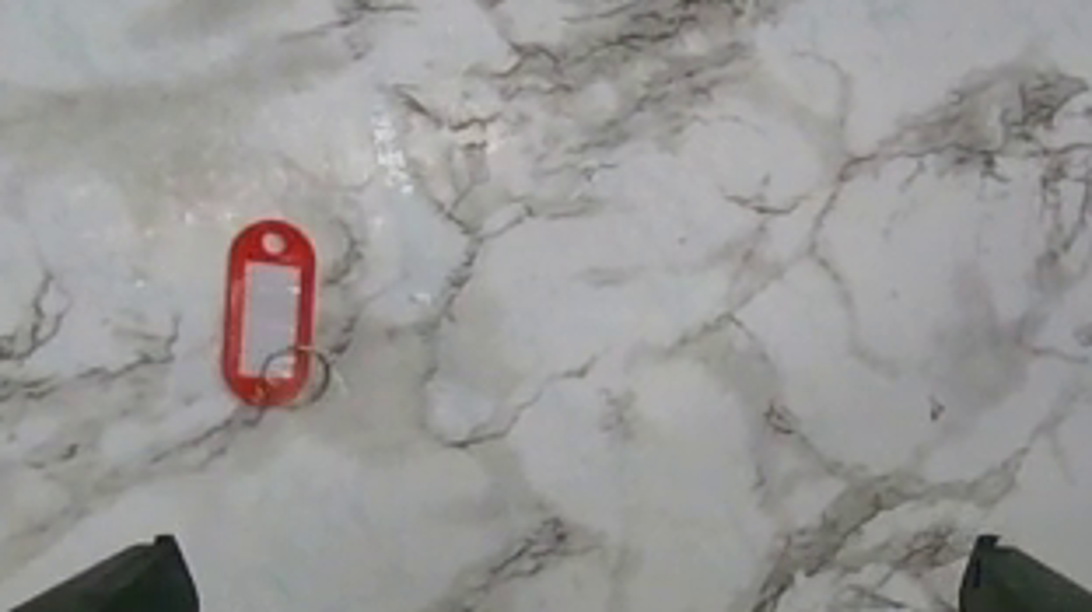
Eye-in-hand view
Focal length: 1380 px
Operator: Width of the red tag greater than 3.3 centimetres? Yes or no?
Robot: No
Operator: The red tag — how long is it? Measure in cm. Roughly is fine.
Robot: I'd say 5 centimetres.
